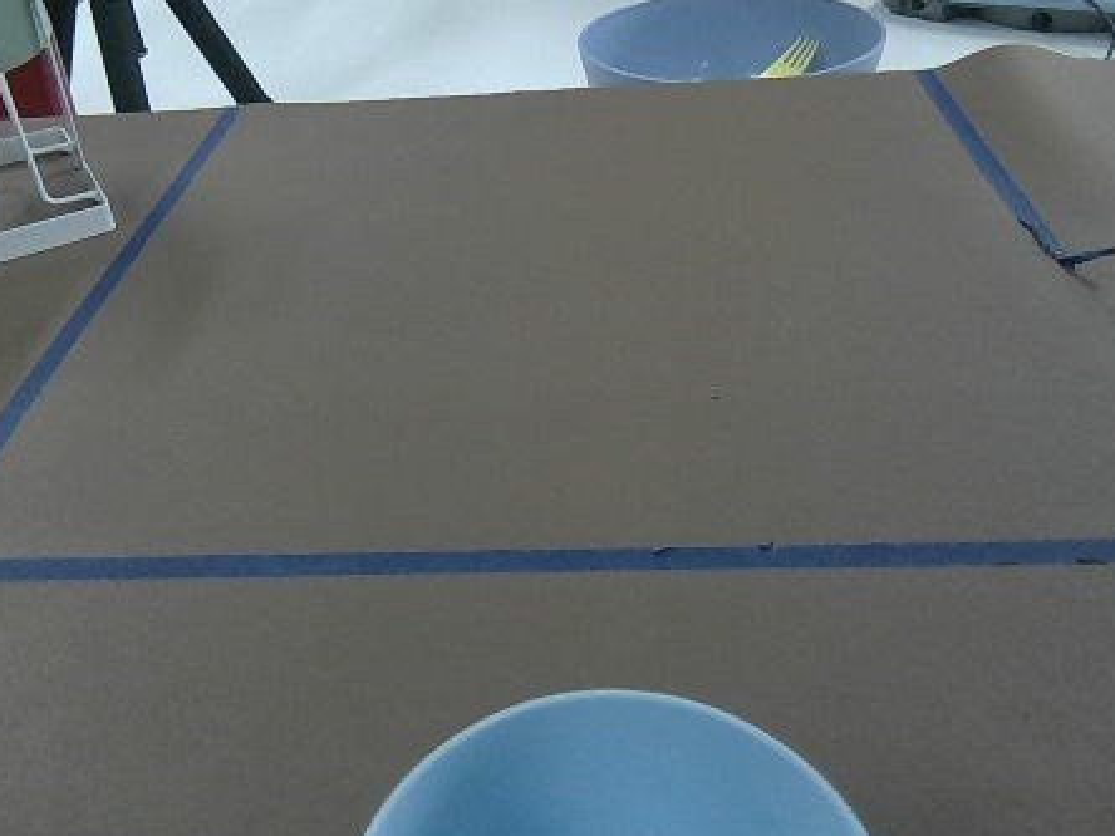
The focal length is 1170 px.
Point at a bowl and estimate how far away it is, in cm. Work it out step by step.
Pixel: (719, 33)
Endpoints: (578, 44), (881, 25)
Size in the image = sqrt((881 - 578)^2 + (44 - 25)^2) = 304 px
Real size ≈ 19.8 cm
Depth = focal length * real size / size in the image = 1170 * 19.8 / 304 = 76.2 cm
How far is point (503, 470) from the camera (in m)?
0.385
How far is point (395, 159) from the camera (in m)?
0.614
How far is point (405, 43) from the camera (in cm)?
111.1
